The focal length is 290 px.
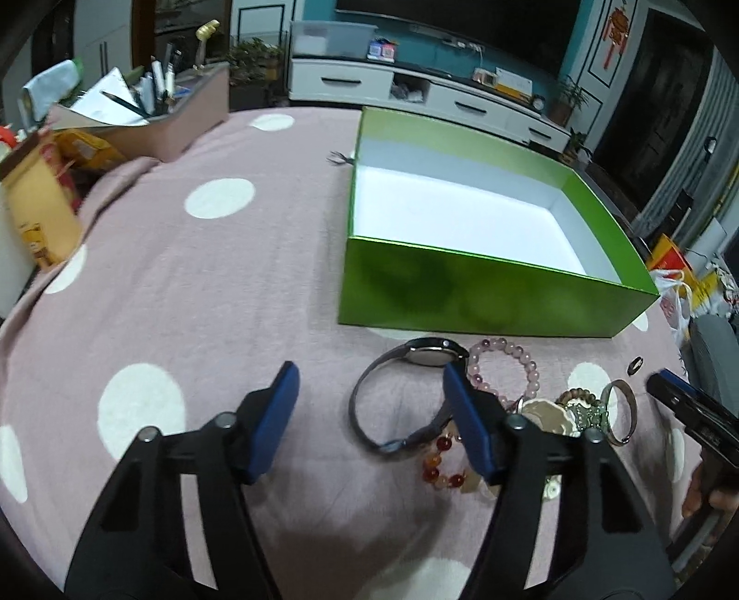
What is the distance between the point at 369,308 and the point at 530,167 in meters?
0.279

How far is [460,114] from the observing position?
4.916 feet

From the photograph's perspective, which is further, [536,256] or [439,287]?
[536,256]

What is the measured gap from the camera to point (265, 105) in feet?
4.267

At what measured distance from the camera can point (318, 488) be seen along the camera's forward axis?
0.121 m

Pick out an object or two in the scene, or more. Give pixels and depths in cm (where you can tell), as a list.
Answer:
- pink bead bracelet [504,365]
- watch [407,391]: 16.0 cm
- open green box [485,295]: 15.1 cm

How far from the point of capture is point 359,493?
4.81 inches

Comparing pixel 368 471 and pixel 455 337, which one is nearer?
pixel 368 471

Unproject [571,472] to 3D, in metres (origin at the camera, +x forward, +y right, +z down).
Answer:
(0.056, 0.059, 0.052)

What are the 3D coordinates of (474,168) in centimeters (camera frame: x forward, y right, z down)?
(28.8, 12.2, -15.2)

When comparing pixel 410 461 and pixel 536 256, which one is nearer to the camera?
pixel 410 461

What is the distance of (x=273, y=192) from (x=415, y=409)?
226mm

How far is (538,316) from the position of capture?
0.560ft

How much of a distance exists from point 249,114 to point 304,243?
0.339 meters

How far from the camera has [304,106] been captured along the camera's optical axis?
145.6 centimetres

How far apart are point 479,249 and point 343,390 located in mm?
176

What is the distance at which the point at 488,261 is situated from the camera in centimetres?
12.8

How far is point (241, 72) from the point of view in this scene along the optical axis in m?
1.200
